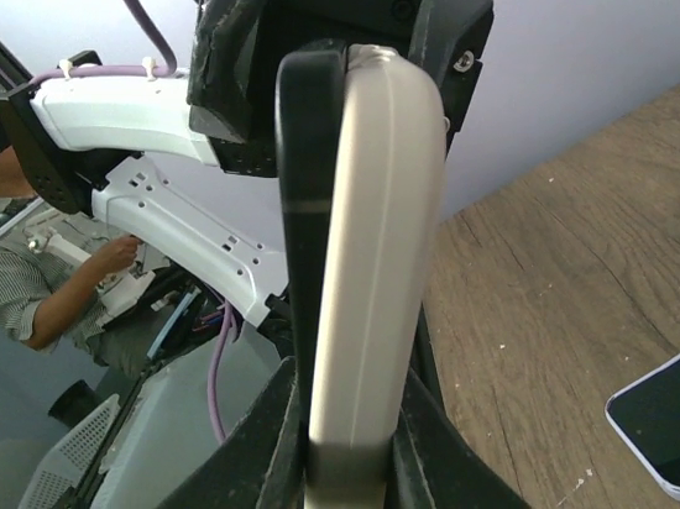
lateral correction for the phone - Right
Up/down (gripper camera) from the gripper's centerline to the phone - Down
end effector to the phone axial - 15 centimeters
